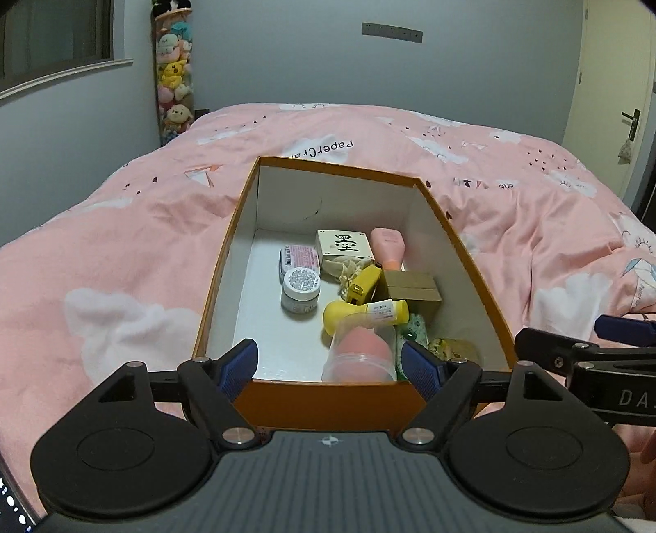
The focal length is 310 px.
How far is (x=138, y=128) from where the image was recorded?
149.5 cm

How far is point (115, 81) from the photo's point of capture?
1126mm

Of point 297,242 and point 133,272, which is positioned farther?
point 297,242

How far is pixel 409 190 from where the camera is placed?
38.3 centimetres

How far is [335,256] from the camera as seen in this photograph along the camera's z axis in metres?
0.35

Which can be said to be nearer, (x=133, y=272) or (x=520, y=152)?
(x=133, y=272)

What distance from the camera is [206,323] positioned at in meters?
0.17

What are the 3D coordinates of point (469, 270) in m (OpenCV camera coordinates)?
(0.124, -0.003, 0.250)

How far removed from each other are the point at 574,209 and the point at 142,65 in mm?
2210

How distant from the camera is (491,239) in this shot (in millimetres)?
436

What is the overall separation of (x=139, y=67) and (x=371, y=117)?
164.8 centimetres

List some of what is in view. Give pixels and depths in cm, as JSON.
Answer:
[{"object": "open orange cardboard box", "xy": [456, 243], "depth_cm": 27.5}, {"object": "pink cloud-print duvet", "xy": [123, 254], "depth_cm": 26.7}, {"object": "flat pink-labelled tin", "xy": [299, 258], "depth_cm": 35.8}]

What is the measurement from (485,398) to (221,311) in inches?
7.14

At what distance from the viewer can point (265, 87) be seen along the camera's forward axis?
5.803ft

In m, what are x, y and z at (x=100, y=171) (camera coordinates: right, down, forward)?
(-1.204, -0.543, 1.219)

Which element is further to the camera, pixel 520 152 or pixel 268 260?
pixel 520 152

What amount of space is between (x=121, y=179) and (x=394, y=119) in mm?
935

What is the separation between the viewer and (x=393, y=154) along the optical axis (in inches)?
24.48
